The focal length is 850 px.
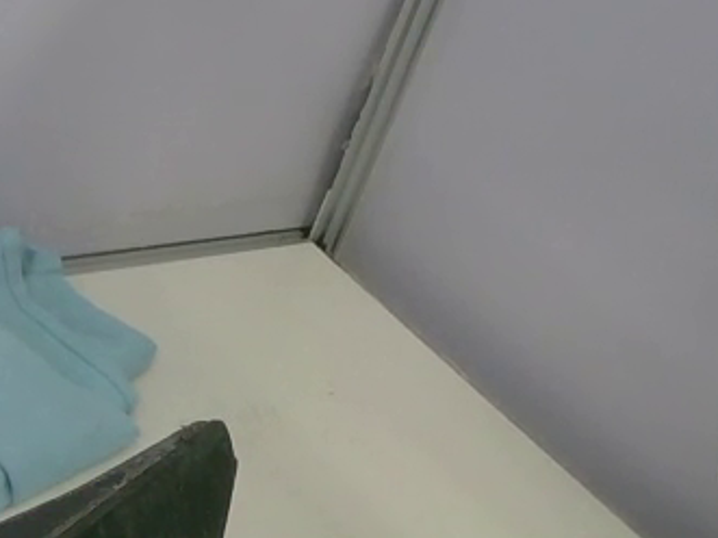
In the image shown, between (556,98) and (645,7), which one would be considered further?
(556,98)

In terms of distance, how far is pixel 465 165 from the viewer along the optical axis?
3.391ft

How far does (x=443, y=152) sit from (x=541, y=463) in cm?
39.7

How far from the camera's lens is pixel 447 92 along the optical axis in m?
1.04

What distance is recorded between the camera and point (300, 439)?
2.639ft

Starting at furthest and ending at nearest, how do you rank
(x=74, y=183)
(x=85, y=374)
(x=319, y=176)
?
(x=319, y=176), (x=74, y=183), (x=85, y=374)

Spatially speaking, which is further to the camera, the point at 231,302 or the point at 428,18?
the point at 428,18

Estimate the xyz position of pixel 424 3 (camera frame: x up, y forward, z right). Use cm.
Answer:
(31.5, 102.5, 8.0)

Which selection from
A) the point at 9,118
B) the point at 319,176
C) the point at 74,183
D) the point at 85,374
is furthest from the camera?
the point at 319,176

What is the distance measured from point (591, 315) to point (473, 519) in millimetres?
285

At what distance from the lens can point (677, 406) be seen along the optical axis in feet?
2.90

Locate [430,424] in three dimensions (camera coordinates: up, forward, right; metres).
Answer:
(-0.165, 0.891, 0.077)

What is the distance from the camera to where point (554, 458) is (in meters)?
1.00

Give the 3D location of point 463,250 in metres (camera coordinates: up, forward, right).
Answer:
(0.023, 1.052, 0.131)

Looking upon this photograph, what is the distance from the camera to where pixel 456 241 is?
3.463 ft

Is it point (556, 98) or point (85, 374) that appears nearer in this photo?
point (85, 374)

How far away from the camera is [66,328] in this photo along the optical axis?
2.484 ft

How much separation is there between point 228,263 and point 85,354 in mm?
296

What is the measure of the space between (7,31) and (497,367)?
0.62 m

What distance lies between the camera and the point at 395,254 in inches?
44.31

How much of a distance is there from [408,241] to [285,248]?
157 mm

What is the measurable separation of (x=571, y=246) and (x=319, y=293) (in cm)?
30.2

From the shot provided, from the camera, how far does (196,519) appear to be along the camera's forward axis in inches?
5.22
